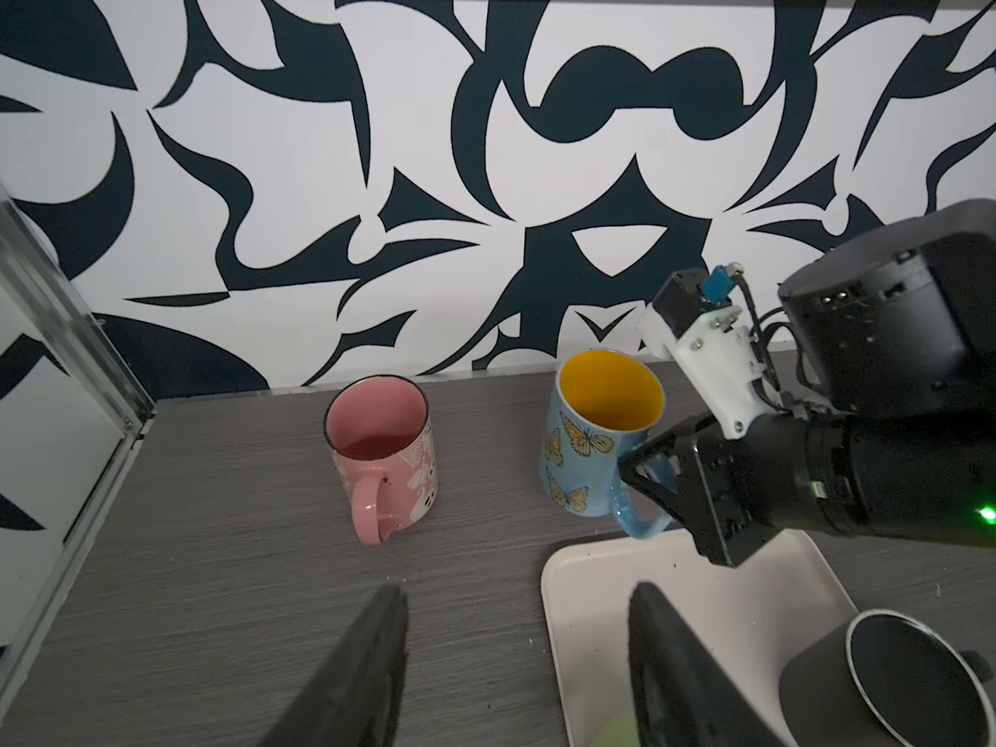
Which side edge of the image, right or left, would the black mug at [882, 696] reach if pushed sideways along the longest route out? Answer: left
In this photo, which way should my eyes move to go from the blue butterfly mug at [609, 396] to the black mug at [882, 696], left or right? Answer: right
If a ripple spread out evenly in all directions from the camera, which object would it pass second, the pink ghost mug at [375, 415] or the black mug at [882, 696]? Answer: the pink ghost mug
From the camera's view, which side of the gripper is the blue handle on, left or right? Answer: right
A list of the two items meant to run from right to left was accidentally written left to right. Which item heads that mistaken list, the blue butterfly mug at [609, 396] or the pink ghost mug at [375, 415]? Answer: the pink ghost mug
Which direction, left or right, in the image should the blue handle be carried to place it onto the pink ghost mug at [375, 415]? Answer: left
